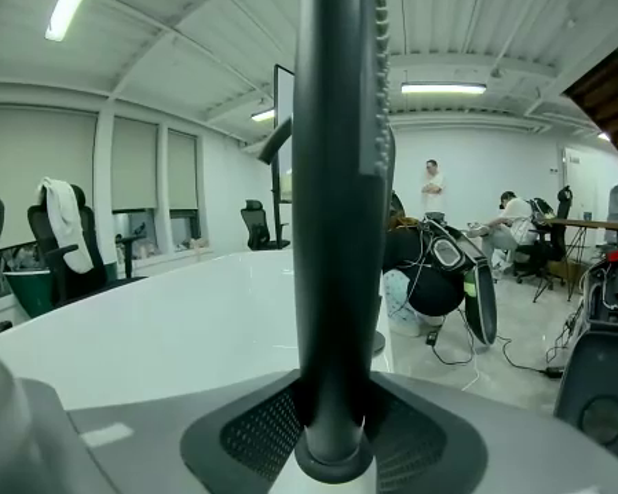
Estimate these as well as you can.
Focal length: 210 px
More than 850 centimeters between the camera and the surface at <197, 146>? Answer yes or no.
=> no
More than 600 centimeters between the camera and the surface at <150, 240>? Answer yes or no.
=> no
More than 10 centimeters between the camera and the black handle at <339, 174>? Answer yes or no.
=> no
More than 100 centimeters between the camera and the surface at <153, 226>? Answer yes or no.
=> yes
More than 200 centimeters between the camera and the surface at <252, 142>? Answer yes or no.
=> yes
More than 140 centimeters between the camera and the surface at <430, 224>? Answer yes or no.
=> no
